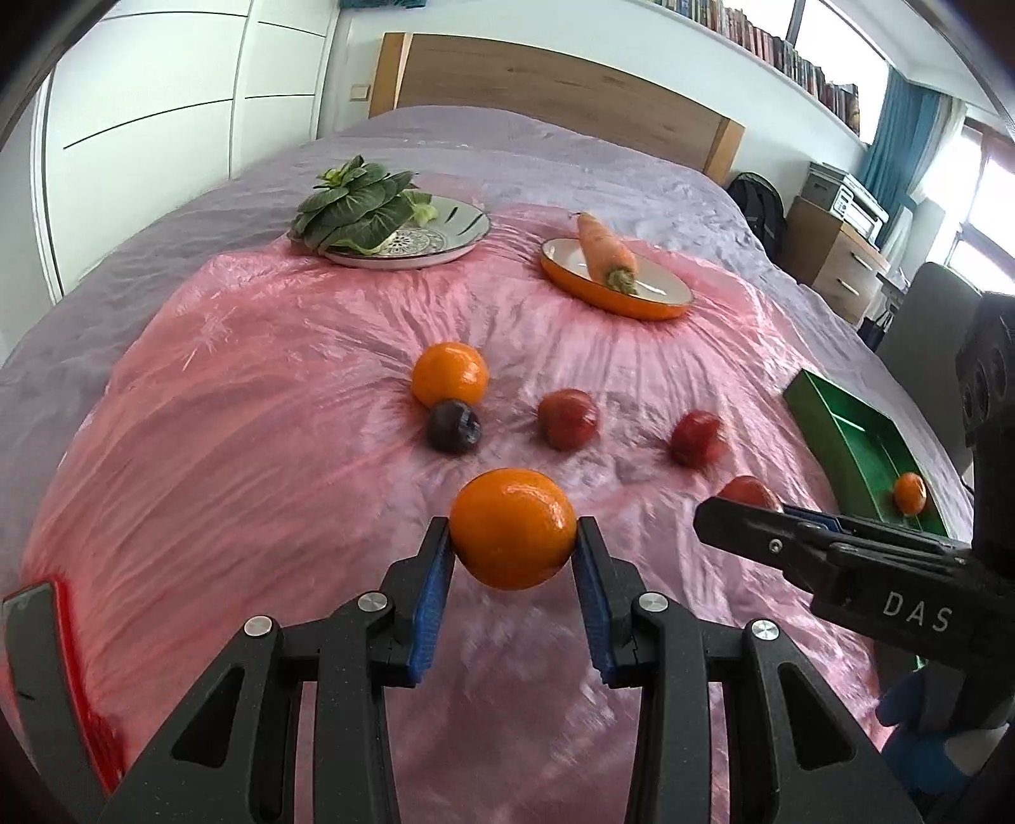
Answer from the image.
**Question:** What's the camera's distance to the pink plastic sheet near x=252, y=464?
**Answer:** 0.143 metres

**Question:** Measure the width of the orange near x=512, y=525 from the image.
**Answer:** 0.035 metres

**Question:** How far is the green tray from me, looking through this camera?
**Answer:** 0.232 metres

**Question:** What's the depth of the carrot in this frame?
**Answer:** 0.329 metres

